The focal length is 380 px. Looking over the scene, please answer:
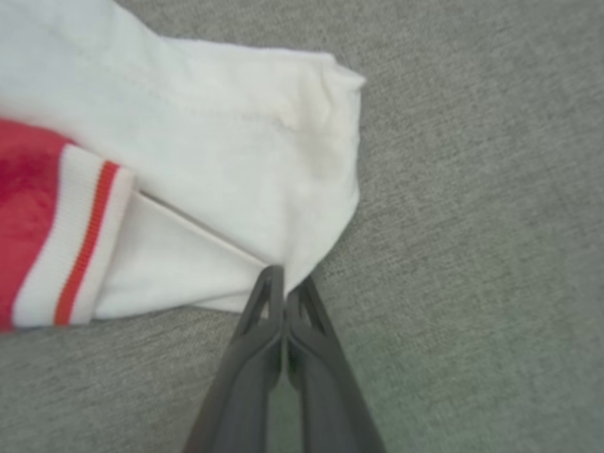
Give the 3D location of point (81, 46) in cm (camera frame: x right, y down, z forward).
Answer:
(-5.8, -4.8, 9.6)

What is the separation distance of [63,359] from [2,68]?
3.09 inches

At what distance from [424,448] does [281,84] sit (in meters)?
0.10

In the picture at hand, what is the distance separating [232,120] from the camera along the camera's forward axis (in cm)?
10.2

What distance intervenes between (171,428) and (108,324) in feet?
0.10

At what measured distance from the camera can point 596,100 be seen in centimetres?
10.9

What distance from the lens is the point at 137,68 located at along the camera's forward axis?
0.326 ft

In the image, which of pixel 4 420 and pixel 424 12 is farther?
pixel 424 12

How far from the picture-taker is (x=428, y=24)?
11.3cm

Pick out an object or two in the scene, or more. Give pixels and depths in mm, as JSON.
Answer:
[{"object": "white sleeve", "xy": [211, 144], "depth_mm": 100}]

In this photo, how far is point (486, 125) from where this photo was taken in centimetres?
10.7

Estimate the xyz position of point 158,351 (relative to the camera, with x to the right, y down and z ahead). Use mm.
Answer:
(-38, 33, 95)

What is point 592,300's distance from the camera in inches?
3.95

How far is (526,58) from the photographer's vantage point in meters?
0.11

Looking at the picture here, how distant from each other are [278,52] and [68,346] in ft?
0.32

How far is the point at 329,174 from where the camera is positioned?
0.328ft
